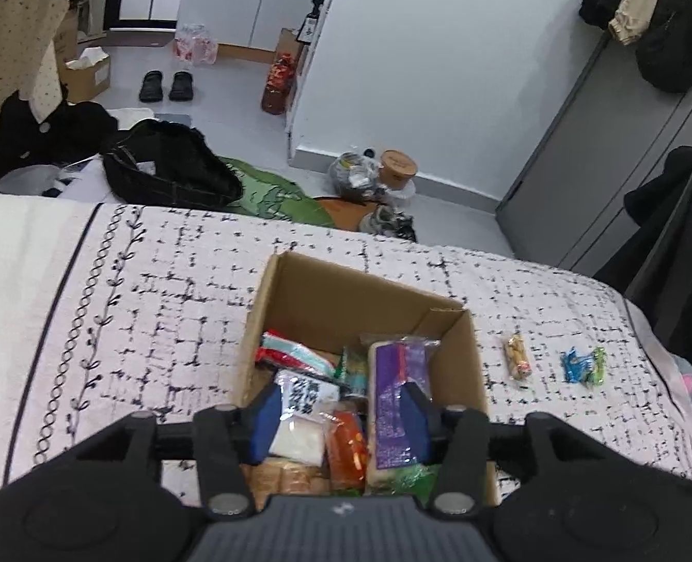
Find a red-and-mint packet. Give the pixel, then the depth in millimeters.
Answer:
(289,356), 296 millimeters

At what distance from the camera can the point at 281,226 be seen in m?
0.423

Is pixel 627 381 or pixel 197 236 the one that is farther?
pixel 627 381

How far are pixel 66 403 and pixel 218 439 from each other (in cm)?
24.1

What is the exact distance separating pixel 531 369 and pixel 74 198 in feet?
3.269

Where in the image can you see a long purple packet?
(395, 394)

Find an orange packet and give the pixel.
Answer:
(346, 446)

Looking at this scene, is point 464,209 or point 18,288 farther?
point 464,209

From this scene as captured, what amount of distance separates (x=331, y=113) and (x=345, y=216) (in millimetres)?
395

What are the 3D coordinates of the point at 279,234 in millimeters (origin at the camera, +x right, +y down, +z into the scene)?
(-72, -51, 413)

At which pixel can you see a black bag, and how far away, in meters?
(165, 167), 0.857 meters

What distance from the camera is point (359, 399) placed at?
0.936 feet

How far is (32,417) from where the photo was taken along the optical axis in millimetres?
207

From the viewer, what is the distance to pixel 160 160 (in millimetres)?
850

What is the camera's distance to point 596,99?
42.79 inches

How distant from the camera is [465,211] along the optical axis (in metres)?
1.577

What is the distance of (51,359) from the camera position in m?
0.245

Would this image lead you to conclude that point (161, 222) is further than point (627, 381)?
No

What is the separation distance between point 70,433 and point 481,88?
1.473 meters

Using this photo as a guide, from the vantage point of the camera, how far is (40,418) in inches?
8.27

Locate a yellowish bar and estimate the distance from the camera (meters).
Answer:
(516, 357), 0.382 meters

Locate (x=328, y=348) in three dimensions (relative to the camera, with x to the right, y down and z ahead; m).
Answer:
(-0.015, 0.058, 0.328)
